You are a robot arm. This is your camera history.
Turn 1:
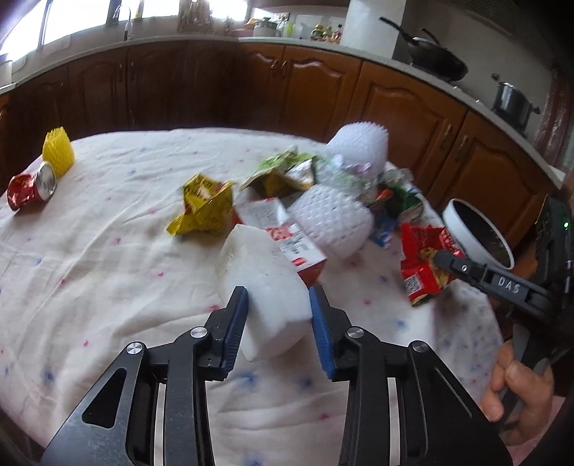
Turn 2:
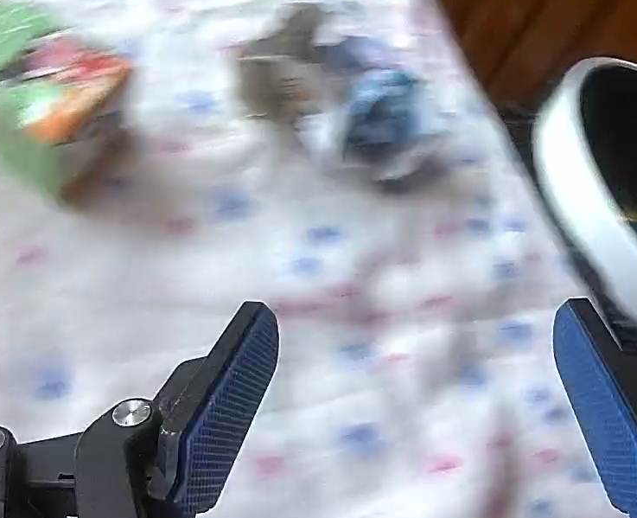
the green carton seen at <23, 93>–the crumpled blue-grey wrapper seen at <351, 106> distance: 117mm.
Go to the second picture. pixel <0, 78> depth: 150mm.
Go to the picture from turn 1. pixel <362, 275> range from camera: 197mm.
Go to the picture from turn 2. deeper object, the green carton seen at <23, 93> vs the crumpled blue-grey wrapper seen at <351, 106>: The crumpled blue-grey wrapper.
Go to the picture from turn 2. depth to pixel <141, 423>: 80mm.
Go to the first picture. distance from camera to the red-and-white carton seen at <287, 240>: 177mm.
